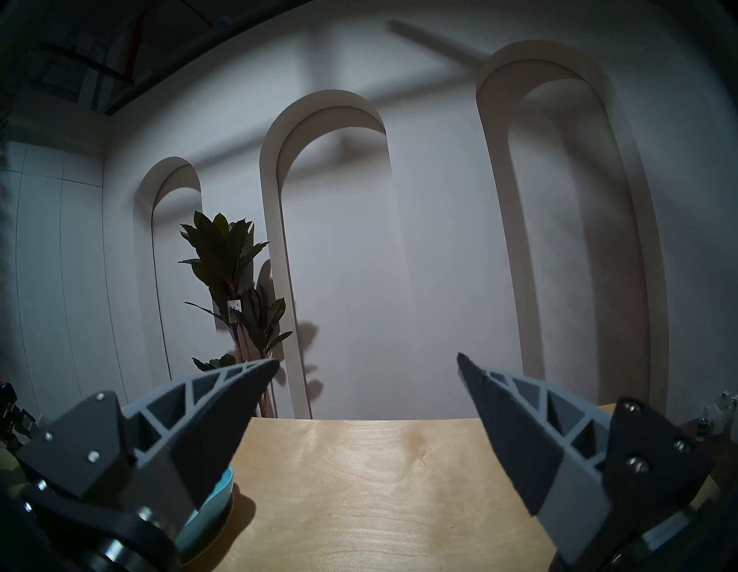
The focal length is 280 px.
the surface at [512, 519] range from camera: 22 centimeters.
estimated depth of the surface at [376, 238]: 168 centimeters.
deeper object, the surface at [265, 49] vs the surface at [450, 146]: The surface at [265, 49].
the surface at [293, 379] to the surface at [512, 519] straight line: 164 centimeters.
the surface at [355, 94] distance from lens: 153 centimeters.
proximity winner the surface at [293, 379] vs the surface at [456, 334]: The surface at [456, 334].
